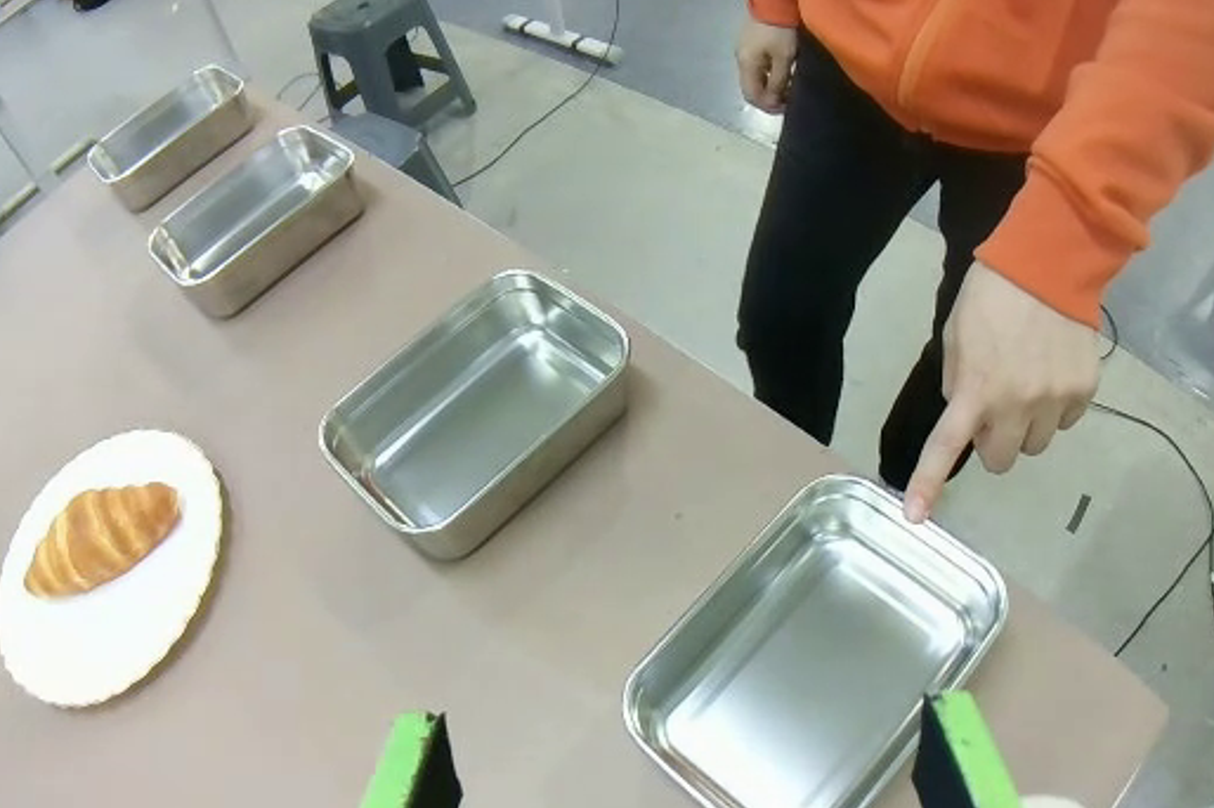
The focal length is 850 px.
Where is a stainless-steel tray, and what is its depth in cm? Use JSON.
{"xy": [778, 698], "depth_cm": 44.6}
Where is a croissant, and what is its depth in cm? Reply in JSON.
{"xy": [107, 530], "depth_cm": 51.3}
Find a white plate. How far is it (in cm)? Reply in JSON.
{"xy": [76, 650], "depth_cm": 50.2}
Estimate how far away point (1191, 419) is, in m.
1.479
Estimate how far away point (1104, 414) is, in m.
1.518
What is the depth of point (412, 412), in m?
0.563
